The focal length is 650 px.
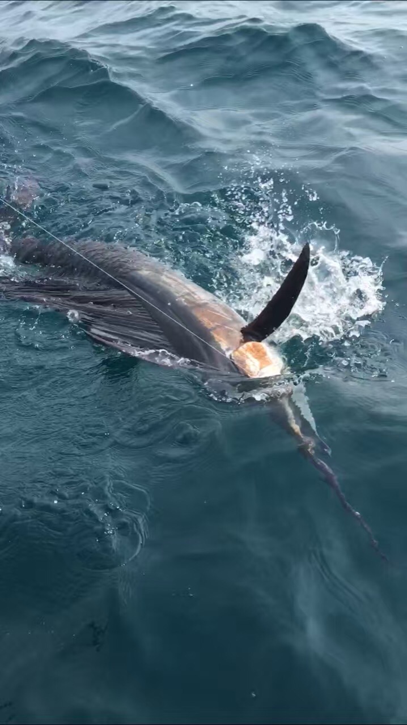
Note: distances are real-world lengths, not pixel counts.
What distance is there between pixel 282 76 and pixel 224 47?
1533mm

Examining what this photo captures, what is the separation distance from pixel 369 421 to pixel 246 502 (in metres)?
1.28

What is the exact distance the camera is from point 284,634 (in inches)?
143

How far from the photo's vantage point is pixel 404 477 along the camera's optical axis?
4.54 metres

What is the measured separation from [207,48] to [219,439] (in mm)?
9656

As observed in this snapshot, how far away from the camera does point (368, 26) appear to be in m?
13.3

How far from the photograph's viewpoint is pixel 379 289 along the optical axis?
21.1 feet

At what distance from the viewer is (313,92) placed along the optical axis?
10.8 m

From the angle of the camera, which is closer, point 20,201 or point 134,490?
point 134,490

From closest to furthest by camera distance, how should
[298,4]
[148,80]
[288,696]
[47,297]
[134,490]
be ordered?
[288,696], [134,490], [47,297], [148,80], [298,4]

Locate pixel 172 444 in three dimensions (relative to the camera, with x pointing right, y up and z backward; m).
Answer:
(-0.24, -0.62, -4.89)

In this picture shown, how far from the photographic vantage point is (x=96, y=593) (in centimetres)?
390

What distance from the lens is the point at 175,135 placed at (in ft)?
32.3

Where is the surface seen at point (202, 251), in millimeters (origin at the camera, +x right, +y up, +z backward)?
(-9, 1216, -7121)

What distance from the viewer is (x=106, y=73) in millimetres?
11344

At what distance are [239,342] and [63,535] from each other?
7.13ft

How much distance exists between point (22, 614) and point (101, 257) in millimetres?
3960

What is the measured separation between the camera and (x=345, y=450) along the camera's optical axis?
4.77 metres

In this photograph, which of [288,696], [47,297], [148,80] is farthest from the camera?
[148,80]

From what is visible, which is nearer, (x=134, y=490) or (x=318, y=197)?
(x=134, y=490)

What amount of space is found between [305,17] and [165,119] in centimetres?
545

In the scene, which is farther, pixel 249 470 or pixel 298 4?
pixel 298 4

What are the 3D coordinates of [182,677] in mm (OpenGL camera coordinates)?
(-113, -1684, -3465)
